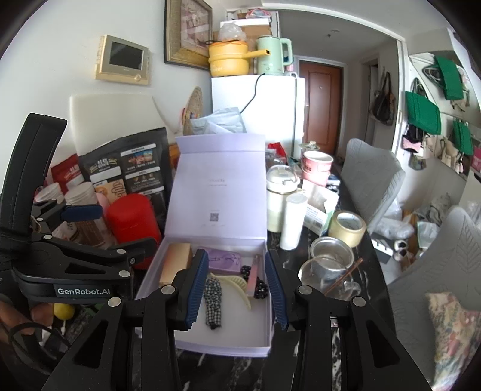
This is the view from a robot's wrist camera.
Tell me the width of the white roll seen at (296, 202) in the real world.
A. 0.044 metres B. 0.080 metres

A

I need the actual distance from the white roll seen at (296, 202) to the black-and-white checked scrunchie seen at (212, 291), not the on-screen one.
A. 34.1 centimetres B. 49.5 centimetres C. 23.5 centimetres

C

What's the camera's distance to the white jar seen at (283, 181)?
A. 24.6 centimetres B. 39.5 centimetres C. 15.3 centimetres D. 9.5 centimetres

B

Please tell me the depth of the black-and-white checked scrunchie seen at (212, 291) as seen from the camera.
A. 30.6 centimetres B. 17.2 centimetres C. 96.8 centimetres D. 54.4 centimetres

A

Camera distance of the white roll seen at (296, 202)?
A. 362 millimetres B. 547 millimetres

A

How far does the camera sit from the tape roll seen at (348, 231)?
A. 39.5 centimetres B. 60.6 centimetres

A

